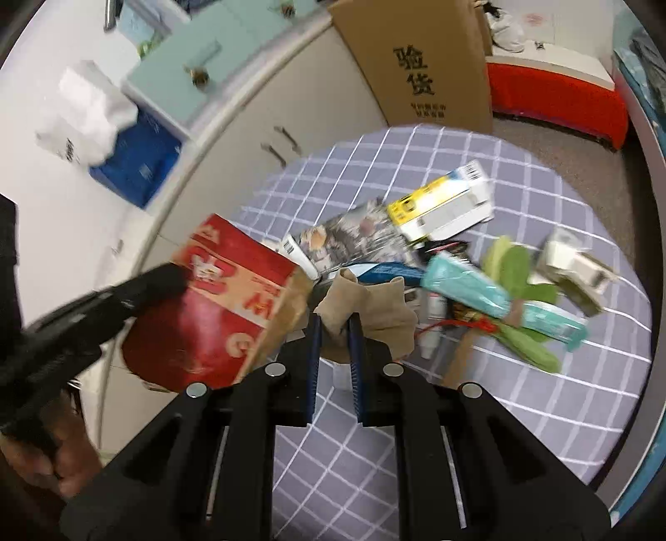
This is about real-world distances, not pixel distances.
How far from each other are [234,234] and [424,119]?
1030 millimetres

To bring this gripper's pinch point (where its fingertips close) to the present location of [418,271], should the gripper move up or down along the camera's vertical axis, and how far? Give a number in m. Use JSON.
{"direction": "up", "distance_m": 0.025}

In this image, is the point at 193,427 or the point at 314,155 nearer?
the point at 193,427

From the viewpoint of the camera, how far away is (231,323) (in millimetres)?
131

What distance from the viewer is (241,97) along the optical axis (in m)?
0.547

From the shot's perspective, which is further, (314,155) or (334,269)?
(314,155)

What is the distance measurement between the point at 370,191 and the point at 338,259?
0.107m

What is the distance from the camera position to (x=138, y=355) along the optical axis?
0.105m

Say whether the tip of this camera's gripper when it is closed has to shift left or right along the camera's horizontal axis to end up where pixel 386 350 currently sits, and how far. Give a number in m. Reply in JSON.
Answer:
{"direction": "right", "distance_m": 0.019}

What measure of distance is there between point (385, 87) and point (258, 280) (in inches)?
39.79

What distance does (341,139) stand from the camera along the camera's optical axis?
2.880ft

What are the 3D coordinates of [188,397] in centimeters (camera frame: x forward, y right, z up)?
(6.1, -4.5, -4.3)

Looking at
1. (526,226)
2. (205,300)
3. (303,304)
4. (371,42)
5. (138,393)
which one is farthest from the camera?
(371,42)

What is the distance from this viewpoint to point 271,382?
2.85 inches

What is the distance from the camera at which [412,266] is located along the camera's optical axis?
0.693ft

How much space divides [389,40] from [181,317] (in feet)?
3.087

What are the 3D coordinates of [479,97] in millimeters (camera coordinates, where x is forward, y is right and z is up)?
(682, 518, 571)

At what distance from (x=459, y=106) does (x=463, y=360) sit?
94.5cm

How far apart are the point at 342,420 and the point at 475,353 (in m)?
0.133

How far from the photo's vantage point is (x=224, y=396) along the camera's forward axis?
0.224 feet

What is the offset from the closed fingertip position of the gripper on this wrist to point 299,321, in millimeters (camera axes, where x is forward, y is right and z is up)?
(23, -22, -3)

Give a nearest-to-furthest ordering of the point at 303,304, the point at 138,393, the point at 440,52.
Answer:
1. the point at 303,304
2. the point at 138,393
3. the point at 440,52

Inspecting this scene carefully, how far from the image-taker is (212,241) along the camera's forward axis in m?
0.142

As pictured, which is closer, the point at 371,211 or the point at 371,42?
the point at 371,211

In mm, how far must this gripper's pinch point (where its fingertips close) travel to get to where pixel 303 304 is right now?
31

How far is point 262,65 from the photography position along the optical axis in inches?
24.88

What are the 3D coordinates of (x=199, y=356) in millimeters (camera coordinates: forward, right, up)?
(122, -76, -56)
